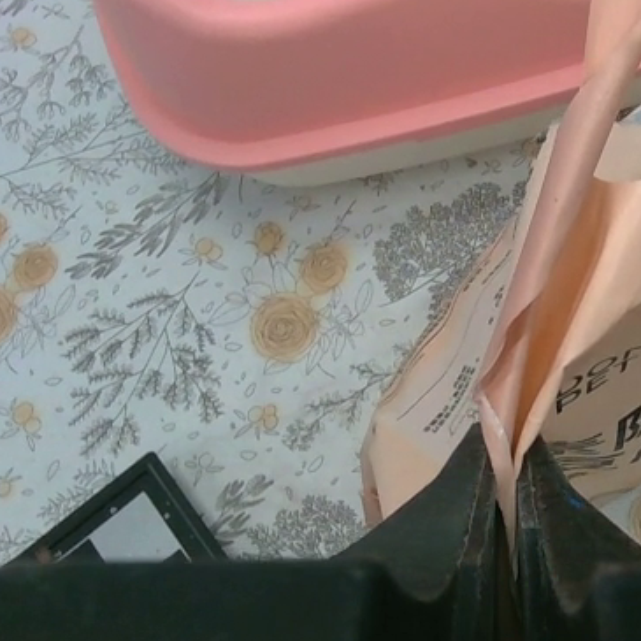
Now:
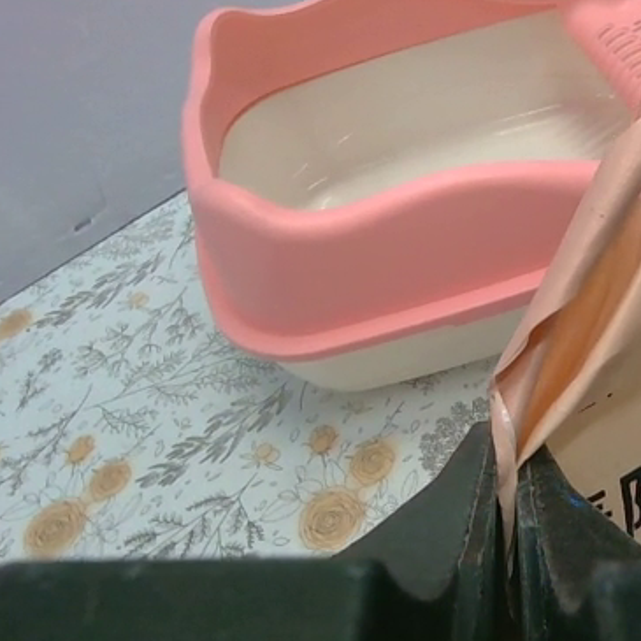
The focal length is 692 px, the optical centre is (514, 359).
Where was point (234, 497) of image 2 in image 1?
[178, 297]
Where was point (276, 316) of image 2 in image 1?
[209, 120]
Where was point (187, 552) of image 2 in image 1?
[135, 356]
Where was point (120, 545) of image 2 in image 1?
[61, 340]
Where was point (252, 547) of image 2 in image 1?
[203, 350]
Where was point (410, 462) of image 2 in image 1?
[363, 271]
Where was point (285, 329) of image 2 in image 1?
[221, 134]
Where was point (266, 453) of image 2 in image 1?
[207, 250]
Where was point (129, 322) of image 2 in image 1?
[17, 68]
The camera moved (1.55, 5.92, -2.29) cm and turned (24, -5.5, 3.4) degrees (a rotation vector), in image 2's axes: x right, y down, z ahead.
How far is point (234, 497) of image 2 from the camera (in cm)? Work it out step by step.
Same point in image 1: (178, 297)
Lens distortion: small
Corrected for the turn = (178, 297) rotated by (-24, 5.5, -3.4) degrees = (247, 611)
Disparity in y = 611 - 497 = 114 px
Pixels from centre = 611 - 359 = 252 px
Depth = (focal length * move down - pixels from centre * move ahead) / disparity = (692 * 5.92 - 252 * (-2.29)) / 114 = (4096.64 - (-577.08)) / 114 = 4673.72 / 114 = 41.0 cm
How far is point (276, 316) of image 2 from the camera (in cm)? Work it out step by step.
Same point in image 1: (209, 120)
Lens distortion: small
Corrected for the turn = (209, 120) rotated by (-24, 5.5, -3.4) degrees = (294, 437)
Disparity in y = 437 - 316 = 121 px
Pixels from centre = 437 - 359 = 78 px
Depth = (focal length * move down - pixels from centre * move ahead) / disparity = (692 * 5.92 - 78 * (-2.29)) / 121 = (4096.64 - (-178.62)) / 121 = 4275.26 / 121 = 35.3 cm
